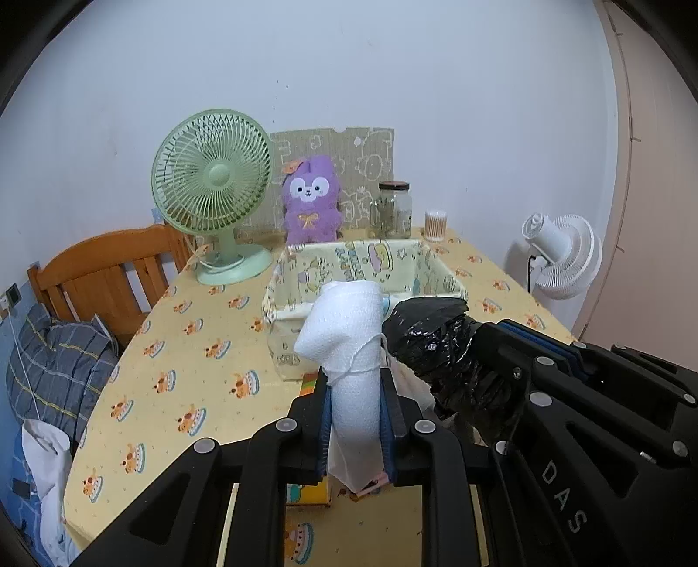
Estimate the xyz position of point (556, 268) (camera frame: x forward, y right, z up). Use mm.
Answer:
(637, 618, 111)

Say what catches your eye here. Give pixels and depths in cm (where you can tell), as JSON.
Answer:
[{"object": "white folded cloth", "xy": [345, 323], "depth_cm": 9.7}, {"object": "glass jar", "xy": [396, 210]}, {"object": "purple plush toy", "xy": [311, 201], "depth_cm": 56.1}, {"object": "wooden chair", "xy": [109, 279]}, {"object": "black plastic bag", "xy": [432, 336], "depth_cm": 13.1}, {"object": "cotton swab pot", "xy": [435, 226], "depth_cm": 61.5}]

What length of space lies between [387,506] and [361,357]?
0.158m

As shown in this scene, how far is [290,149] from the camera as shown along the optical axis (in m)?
0.574

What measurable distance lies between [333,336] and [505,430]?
106 millimetres

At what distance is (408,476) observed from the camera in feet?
0.211

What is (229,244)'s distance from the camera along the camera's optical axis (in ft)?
1.654

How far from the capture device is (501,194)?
706 millimetres

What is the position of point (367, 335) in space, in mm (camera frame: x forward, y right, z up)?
(97, 6, -11)

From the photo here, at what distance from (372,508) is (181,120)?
32.77 inches

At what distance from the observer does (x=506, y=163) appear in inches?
25.55

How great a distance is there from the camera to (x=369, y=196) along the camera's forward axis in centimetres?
67.1

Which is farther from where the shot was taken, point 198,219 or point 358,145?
point 358,145

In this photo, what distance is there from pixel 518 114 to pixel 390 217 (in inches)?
22.92

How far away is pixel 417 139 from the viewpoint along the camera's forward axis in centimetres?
59.7

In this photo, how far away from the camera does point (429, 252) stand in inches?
13.02

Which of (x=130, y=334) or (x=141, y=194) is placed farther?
(x=130, y=334)

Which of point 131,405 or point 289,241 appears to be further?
point 289,241
